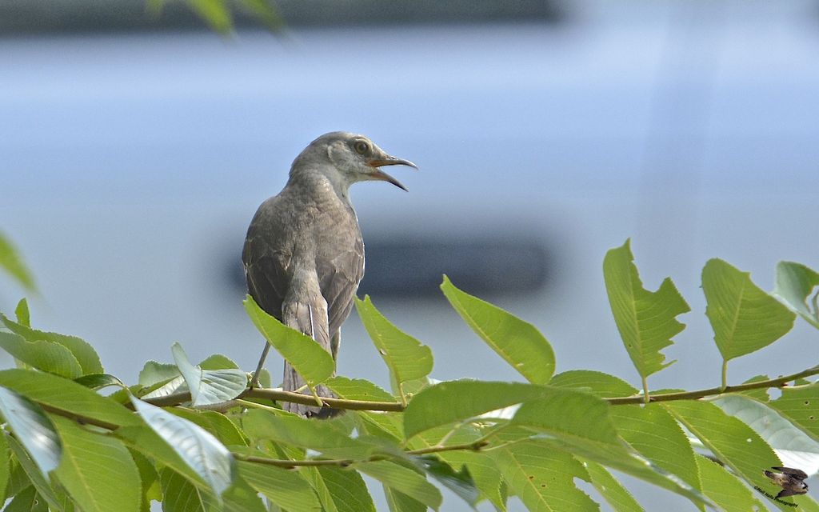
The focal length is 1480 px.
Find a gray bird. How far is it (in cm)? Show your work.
Position in the image: (313, 247)
Endpoints: (285, 410), (337, 132)
Size in the image = sqrt((337 - 285)^2 + (410 - 132)^2) = 283 px
True size ≈ 18.5 cm
Depth = focal length * true size / size in the image = 1480 * 18.5 / 283 = 96.7 cm
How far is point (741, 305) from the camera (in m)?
0.549
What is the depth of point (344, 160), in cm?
112.6
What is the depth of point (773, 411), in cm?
57.2
